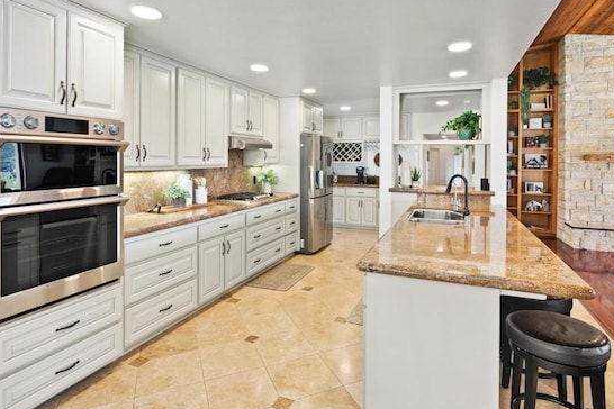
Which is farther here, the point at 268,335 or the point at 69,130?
the point at 268,335

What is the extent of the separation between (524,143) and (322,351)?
5565 millimetres

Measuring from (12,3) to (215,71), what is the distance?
2.03 meters

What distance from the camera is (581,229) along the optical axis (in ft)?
17.3

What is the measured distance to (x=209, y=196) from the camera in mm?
4323

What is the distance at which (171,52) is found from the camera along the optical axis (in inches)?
122

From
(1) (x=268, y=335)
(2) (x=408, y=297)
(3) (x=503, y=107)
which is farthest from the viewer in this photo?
(3) (x=503, y=107)

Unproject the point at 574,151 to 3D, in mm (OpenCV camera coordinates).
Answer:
(4176, -836, 5491)

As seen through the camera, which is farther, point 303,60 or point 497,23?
point 303,60

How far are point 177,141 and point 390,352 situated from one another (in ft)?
8.57

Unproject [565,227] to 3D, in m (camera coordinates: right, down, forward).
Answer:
(4.14, 0.37, 5.68)

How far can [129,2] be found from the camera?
85.0 inches

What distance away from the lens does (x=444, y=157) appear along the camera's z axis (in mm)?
5046

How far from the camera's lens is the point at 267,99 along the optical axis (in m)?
4.87

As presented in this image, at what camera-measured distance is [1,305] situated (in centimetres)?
182

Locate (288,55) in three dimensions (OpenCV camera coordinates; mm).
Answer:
(-162, -1336, 3216)

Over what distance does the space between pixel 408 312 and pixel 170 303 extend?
2002 millimetres

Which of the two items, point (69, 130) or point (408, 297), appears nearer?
point (408, 297)

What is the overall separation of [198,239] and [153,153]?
2.70 ft

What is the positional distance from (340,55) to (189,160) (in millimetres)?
1715

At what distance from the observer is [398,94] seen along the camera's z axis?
4428 millimetres

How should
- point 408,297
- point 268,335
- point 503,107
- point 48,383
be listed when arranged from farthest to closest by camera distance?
point 503,107 → point 268,335 → point 48,383 → point 408,297

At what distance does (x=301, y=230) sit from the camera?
532 cm
